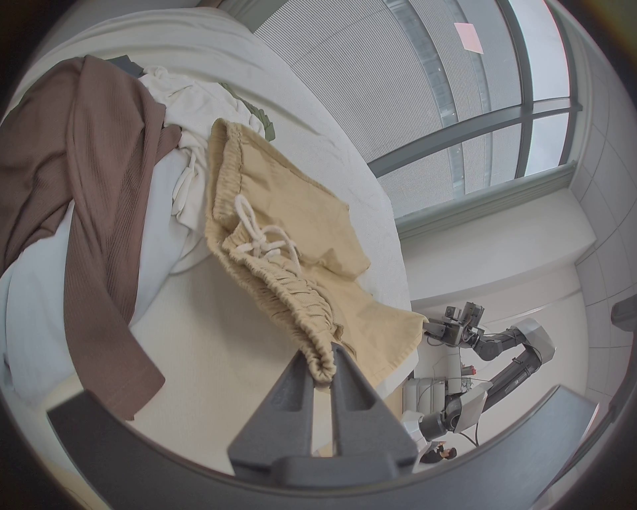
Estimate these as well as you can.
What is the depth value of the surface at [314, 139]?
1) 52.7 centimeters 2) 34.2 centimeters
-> 1)
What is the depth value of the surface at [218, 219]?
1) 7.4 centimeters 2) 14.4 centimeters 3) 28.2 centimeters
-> 2)
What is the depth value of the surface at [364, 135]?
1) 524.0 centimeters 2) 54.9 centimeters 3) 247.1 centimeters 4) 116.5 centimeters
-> 4)
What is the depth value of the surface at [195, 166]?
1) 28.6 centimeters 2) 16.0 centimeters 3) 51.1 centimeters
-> 2)
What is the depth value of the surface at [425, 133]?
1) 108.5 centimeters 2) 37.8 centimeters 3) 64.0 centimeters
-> 1)
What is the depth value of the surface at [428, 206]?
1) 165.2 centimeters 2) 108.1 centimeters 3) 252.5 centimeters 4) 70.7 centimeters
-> 1)
